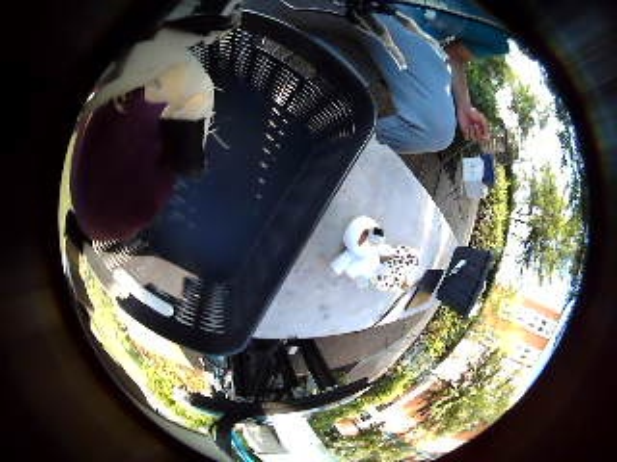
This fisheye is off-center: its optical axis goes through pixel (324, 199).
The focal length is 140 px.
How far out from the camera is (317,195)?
0.471 ft

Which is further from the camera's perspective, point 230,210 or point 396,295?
point 396,295

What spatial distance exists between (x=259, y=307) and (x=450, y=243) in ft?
3.52

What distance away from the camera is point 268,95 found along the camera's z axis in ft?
0.61

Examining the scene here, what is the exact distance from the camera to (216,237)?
199mm

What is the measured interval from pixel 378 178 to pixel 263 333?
497 millimetres

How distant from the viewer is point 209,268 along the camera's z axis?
7.81 inches

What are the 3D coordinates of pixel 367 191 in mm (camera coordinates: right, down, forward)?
(105, -52, 330)

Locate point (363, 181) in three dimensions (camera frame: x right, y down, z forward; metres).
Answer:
(0.094, -0.073, 0.320)

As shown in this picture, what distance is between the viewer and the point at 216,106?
160 mm

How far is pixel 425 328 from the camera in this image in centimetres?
283.1

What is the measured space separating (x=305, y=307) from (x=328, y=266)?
4.82 inches

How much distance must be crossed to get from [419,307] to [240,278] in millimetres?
1052

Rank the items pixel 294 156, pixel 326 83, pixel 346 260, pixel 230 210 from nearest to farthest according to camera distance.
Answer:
pixel 326 83 → pixel 230 210 → pixel 294 156 → pixel 346 260

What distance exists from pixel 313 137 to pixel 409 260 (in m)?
0.39

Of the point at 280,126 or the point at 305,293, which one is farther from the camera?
the point at 305,293

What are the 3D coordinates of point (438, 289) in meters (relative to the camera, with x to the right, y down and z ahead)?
(0.887, 0.581, 0.825)

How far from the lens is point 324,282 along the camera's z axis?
323mm

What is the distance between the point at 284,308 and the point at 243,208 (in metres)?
0.24

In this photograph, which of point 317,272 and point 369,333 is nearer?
point 317,272

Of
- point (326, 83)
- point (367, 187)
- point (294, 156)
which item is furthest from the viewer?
point (367, 187)

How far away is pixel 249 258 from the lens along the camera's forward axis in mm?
212

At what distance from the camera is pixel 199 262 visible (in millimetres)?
189
